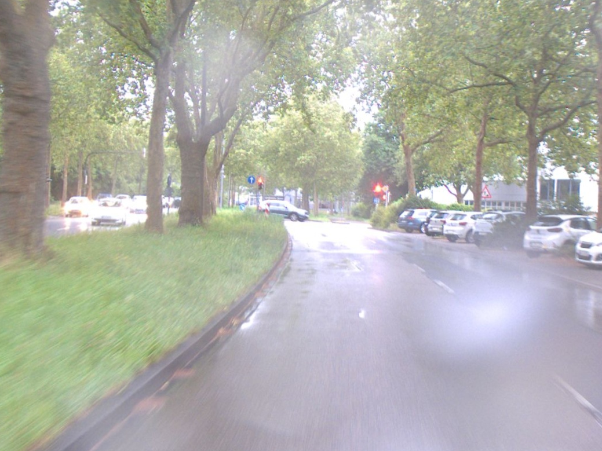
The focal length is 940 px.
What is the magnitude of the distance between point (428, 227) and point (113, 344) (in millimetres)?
46940

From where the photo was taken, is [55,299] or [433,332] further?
[433,332]

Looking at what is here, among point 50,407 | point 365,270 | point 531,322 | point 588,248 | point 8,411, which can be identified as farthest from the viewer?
point 588,248

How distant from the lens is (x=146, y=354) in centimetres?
812

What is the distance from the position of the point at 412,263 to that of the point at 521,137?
81.9 ft

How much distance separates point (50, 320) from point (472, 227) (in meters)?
36.8

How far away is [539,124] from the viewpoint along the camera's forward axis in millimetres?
42992

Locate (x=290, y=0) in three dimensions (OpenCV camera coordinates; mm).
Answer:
(-338, -7066, 30902)

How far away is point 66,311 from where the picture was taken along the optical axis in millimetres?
9324

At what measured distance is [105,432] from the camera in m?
6.30

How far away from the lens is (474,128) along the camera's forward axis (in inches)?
2039

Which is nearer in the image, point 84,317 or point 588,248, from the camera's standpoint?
point 84,317

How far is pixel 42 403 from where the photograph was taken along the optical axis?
6.78 metres

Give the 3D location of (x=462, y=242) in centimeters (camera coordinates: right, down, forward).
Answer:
(663, 65, 3814)

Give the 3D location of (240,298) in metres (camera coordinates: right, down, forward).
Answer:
(-0.85, 1.00, 13.69)

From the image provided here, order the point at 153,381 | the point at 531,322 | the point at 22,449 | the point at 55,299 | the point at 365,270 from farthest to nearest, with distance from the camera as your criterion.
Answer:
the point at 365,270, the point at 531,322, the point at 55,299, the point at 153,381, the point at 22,449

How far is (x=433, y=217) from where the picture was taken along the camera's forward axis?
5035cm

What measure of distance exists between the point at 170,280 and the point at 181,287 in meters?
0.56

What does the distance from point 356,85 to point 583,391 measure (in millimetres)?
52160

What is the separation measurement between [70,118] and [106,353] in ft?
204

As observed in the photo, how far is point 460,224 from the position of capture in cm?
4403

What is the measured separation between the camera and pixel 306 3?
3850cm

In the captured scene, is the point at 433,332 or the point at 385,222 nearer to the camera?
the point at 433,332
